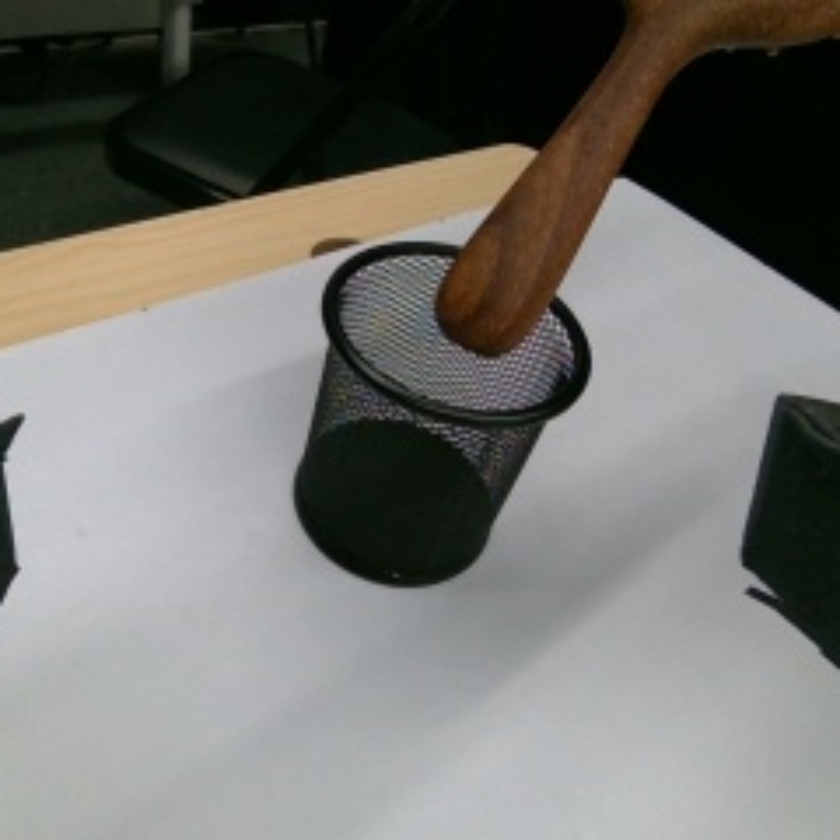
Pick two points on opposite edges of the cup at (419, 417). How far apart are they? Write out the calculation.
Real size ≈ 7.3 cm
Opposite edges: (323, 368), (519, 469)
Apparent size = √((519 − 323)² + (469 − 368)²) = 220 px
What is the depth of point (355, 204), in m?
0.52
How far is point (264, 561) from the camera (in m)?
0.29
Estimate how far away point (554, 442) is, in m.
0.36
